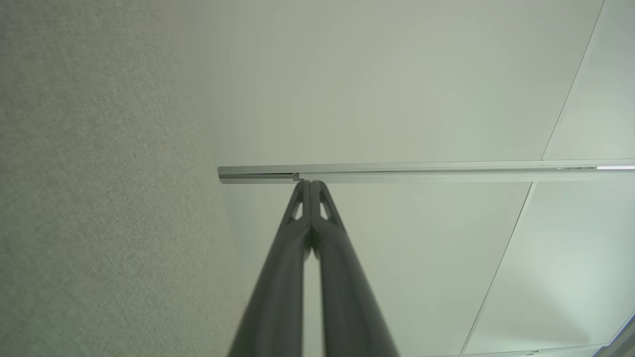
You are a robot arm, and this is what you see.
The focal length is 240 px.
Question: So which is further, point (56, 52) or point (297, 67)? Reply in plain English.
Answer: Between point (56, 52) and point (297, 67), the one lying at greater depth is point (297, 67).

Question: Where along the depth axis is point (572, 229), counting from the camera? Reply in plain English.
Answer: The camera is separated from point (572, 229) by 0.873 metres.

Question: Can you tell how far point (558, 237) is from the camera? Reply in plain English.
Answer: Seen from the camera, point (558, 237) lies at a depth of 0.887 metres.

